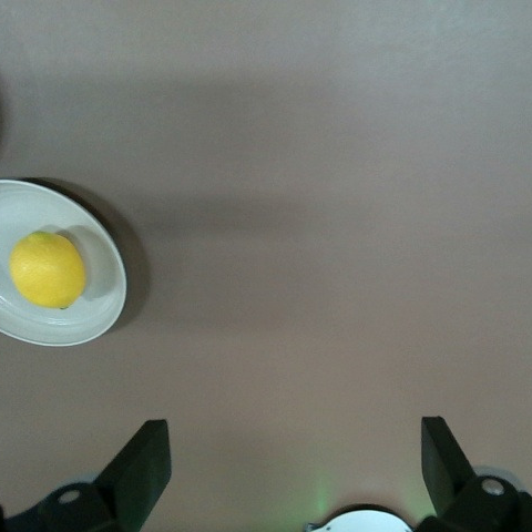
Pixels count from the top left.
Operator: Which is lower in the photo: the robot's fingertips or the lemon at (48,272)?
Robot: The robot's fingertips.
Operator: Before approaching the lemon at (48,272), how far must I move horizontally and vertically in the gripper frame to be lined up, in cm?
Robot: 25.7 cm to the left, 2.6 cm up.
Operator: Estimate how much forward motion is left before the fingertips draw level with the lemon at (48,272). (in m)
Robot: 0.258 m.
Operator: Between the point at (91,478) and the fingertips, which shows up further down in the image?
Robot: The point at (91,478).
